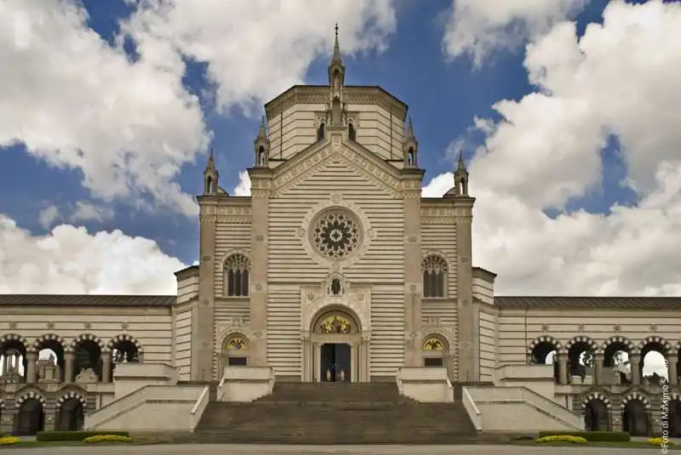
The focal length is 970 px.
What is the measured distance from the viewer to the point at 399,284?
58.9 metres

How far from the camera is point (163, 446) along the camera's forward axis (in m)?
37.6

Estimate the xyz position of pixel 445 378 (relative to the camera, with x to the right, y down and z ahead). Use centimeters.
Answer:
(552, 795, 5112)

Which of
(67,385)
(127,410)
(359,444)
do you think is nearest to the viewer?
(359,444)

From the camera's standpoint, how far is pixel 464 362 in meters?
59.0

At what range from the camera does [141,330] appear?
6278 cm

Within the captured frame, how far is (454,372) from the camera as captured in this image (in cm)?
5903

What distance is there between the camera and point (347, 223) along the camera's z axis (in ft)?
198

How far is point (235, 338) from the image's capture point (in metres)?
59.7

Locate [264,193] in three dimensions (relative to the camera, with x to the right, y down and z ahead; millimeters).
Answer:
(-4723, -2111, 60406)

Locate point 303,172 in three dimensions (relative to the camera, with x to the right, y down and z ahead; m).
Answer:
(-2.31, -3.46, 60.91)

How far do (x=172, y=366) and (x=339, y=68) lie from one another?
73.8ft

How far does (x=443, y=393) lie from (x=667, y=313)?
20187mm

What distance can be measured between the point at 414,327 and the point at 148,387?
58.4ft

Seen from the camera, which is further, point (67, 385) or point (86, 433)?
point (67, 385)

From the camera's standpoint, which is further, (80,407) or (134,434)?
(80,407)

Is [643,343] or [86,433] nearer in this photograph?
[86,433]

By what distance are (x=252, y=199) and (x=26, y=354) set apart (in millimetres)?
17513

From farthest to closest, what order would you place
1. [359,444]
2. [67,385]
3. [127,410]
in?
1. [67,385]
2. [127,410]
3. [359,444]

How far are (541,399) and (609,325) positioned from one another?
1721cm

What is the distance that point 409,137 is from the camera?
63250 millimetres

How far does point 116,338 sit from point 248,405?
1753 cm

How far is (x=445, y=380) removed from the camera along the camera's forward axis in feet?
168
